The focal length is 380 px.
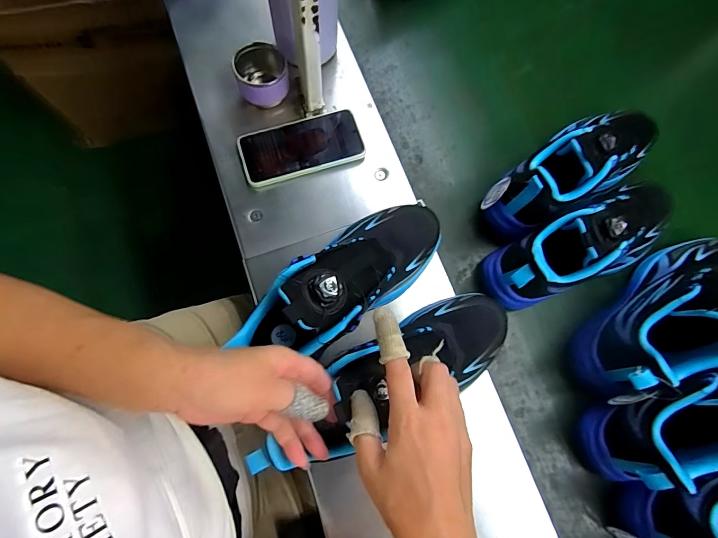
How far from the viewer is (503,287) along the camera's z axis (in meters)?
0.450

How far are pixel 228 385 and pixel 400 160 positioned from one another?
0.401 m

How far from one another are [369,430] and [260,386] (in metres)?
0.089

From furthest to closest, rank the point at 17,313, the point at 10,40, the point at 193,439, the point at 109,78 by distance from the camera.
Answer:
1. the point at 109,78
2. the point at 10,40
3. the point at 193,439
4. the point at 17,313

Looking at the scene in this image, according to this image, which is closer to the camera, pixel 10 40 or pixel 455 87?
pixel 455 87

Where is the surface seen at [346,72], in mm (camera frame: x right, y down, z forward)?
(-19, -291, 557)

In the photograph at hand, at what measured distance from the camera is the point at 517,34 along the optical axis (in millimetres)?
626

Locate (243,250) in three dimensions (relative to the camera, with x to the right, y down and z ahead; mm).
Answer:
(-148, -24, 480)

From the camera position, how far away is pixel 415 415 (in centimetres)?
27.1

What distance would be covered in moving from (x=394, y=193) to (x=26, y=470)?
0.439 meters

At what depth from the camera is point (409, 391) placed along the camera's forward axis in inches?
10.98

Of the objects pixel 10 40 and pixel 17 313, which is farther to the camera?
pixel 10 40

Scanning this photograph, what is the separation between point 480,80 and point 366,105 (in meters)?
0.199

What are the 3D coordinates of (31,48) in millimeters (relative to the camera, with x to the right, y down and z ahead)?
(-746, -502, 857)

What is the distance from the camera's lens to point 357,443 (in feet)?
0.923

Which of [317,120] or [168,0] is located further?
[168,0]

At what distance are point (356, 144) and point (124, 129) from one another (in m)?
1.115

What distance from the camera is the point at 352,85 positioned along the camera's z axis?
0.547 m

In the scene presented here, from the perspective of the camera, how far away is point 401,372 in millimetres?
284

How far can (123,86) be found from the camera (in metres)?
1.061

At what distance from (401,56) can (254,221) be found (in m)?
0.357

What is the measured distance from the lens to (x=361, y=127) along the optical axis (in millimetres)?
526

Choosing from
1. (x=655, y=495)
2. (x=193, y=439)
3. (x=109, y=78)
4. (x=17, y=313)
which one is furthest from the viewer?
(x=109, y=78)
